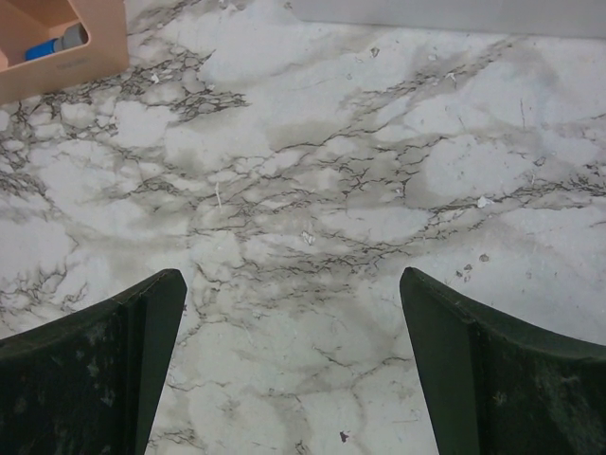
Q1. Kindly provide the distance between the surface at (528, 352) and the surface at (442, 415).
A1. 5.0 cm.

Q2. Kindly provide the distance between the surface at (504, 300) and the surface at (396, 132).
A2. 13.5 cm.

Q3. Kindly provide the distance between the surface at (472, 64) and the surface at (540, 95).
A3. 4.9 cm.

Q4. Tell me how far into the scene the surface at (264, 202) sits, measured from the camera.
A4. 28.5 cm.

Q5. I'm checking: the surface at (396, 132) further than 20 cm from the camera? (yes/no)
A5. Yes.

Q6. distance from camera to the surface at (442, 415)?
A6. 10.4 cm.

